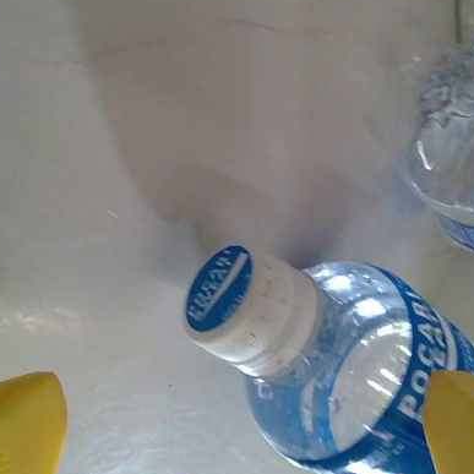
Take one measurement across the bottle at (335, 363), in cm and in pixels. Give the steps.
True size ≈ 6.1 cm
Edge pixels: (285, 457), (386, 271)
Size in the image = √((386 - 285)² + (457 - 271)²) = 212 px
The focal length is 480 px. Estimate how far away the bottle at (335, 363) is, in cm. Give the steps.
Depth = focal length × true size / size in the image = 480 × 6.1 / 212 = 13.8 cm
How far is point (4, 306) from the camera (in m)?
0.106
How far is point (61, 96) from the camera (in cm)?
9.8
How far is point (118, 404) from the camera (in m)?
0.139
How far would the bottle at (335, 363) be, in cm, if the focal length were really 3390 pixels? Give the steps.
Depth = focal length × true size / size in the image = 3390 × 6.1 / 212 = 97.5 cm
